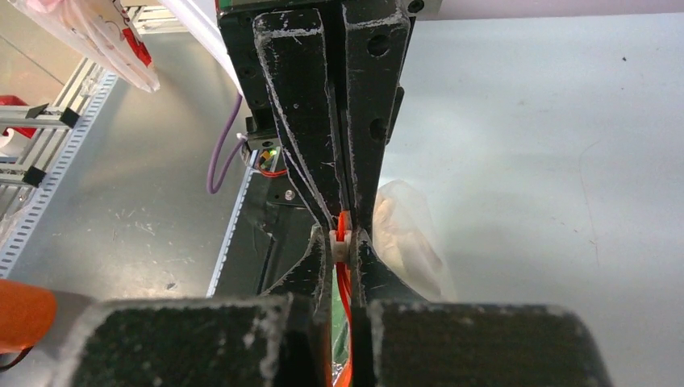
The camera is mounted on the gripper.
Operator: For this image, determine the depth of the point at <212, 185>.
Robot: approx. 51.4 centimeters
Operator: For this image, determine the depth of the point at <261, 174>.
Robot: approx. 50.4 centimeters
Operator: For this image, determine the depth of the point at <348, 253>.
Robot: approx. 11.4 centimeters
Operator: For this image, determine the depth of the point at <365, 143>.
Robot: approx. 13.6 centimeters
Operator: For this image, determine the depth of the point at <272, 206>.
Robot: approx. 47.8 centimeters
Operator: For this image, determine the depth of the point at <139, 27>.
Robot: approx. 71.8 centimeters
